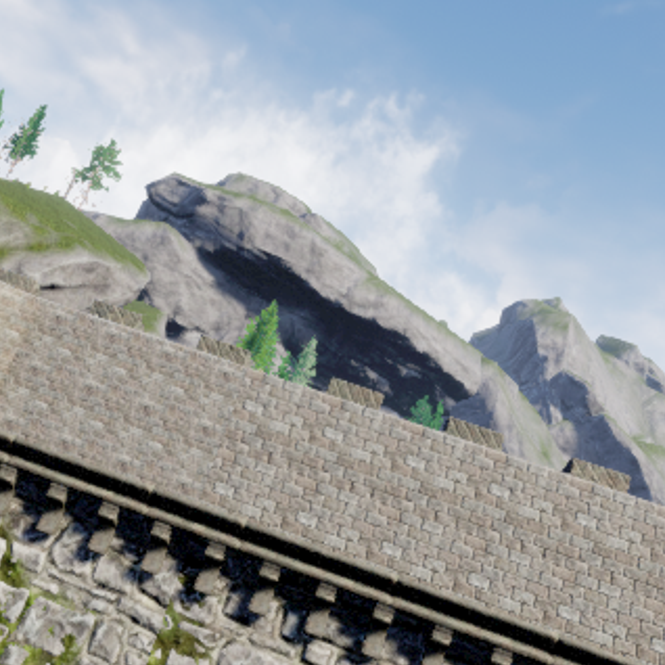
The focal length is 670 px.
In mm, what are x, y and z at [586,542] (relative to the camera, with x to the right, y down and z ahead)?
(4240, 3469, 11860)

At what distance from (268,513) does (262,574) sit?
982mm

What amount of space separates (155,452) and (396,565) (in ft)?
15.0

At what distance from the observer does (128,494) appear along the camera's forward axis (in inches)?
473

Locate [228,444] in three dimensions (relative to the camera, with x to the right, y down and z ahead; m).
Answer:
(-1.88, 1.94, 12.11)

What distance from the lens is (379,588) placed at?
11.8 m

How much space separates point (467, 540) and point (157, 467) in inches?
216

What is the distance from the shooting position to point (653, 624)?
38.1ft

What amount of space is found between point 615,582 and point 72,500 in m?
9.48

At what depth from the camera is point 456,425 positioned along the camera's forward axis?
16525mm

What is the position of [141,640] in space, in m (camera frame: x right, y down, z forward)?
(-3.29, 5.17, 11.85)

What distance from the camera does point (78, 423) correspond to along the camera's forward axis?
1215 cm

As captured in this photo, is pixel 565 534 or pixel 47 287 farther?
pixel 47 287

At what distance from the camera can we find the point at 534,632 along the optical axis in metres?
11.5

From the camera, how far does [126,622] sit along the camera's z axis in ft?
39.1

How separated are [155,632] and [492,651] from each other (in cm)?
563

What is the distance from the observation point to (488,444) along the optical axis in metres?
16.4

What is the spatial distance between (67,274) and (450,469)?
46071mm

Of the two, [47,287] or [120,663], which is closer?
[120,663]

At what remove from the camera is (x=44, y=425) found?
39.8 feet
